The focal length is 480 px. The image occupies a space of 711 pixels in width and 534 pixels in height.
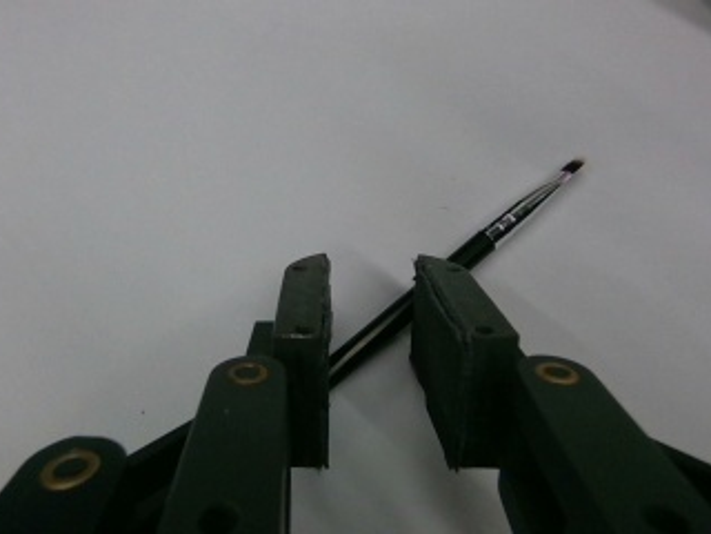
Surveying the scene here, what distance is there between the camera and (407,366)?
108 mm

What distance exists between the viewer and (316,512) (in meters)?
0.096

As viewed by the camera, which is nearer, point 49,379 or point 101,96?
point 49,379

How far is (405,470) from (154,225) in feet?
0.270

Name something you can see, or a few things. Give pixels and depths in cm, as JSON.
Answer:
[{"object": "thin black brush", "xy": [483, 236], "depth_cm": 12.0}]

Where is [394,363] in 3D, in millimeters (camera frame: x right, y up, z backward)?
(9, -22, -108)

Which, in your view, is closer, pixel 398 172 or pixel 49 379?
pixel 49 379

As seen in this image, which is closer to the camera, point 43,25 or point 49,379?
point 49,379

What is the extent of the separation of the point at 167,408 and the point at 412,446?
53 millimetres

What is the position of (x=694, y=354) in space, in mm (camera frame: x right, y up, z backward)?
(76, -20, -113)

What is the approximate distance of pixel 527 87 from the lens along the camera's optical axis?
5.54 inches

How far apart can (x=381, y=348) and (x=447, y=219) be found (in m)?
0.038

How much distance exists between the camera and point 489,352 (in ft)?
0.221

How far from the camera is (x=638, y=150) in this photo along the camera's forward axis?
0.439 ft

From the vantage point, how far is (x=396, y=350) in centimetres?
10.9

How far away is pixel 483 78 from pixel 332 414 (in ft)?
0.337

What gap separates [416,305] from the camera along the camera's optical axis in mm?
87

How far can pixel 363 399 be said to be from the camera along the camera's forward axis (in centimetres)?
10.5
